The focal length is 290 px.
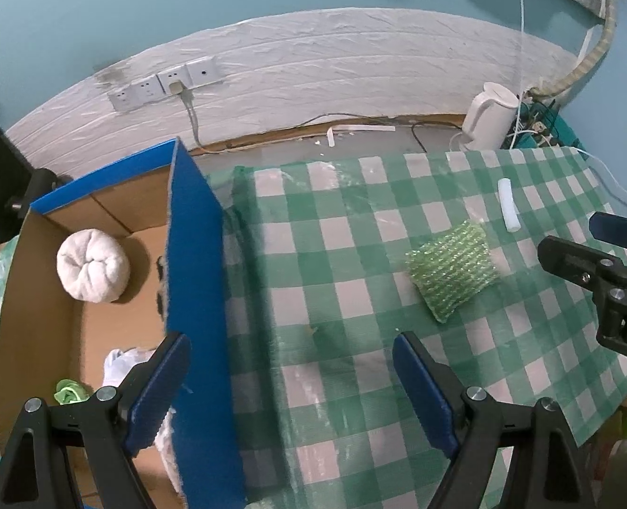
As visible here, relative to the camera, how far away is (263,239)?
0.273 meters

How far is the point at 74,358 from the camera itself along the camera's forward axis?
0.236 m

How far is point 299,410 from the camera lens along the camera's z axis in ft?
0.677

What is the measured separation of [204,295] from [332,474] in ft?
0.586

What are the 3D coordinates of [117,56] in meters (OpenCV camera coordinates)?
(-0.496, -0.520, 0.486)

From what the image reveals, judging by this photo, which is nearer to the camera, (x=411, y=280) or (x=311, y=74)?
(x=411, y=280)

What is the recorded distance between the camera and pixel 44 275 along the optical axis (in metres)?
0.224

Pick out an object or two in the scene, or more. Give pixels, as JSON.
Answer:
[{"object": "cardboard box", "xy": [38, 314]}]

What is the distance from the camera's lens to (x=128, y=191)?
0.241 metres

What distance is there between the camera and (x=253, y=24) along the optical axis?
1.718 feet

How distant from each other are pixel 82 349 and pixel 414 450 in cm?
36.2

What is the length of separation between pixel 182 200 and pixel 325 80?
0.695 metres

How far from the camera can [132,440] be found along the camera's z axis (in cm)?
5.3

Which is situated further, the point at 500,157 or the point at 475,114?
the point at 475,114

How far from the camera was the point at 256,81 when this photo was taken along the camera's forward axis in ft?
2.222

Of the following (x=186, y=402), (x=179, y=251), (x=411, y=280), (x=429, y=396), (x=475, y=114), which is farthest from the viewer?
(x=475, y=114)

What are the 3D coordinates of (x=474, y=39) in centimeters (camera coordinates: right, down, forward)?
(48.9, -62.5, 57.3)

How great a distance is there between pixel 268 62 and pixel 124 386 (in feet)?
2.573
